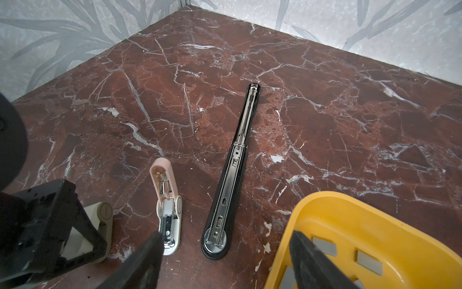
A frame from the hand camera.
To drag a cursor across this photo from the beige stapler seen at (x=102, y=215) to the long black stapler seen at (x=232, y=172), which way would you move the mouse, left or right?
right
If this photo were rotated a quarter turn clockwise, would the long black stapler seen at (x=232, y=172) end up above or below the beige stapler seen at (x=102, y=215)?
below
